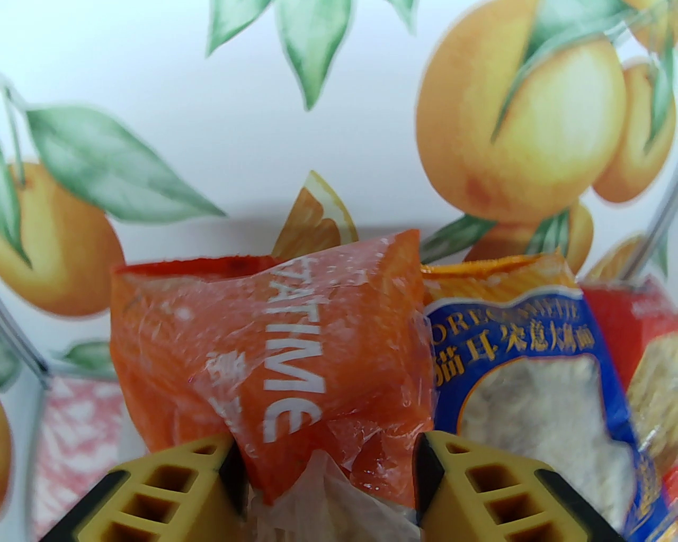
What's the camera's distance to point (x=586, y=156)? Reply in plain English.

Roughly 349 millimeters.

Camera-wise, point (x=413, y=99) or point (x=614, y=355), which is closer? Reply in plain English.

Point (x=614, y=355) is the nearer one.

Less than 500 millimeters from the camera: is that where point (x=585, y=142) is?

yes

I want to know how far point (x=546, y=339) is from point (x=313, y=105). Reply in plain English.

Just about 264 millimeters.

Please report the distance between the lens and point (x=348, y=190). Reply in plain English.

Close to 366 millimeters.

